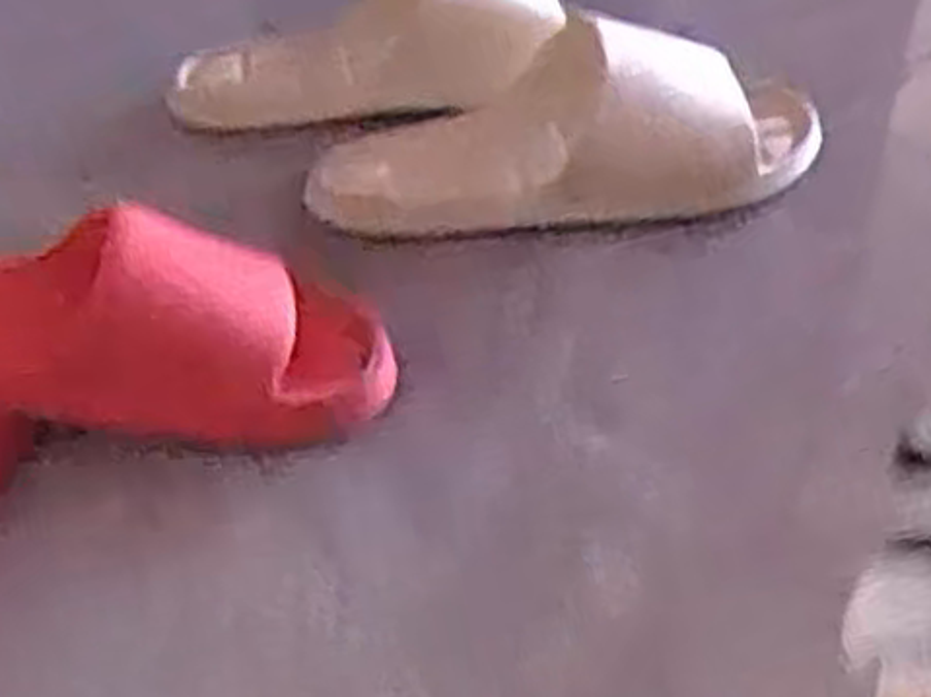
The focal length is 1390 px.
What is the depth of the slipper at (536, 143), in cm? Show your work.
Opposite edges: (311, 168), (821, 130)
True size across the view ≈ 27.5 cm
Size in pixels = sqrt((821 - 311)^2 + (168 - 130)^2) = 511 px
Depth = focal length * true size / size in pixels = 1390 * 27.5 / 511 = 74.8 cm
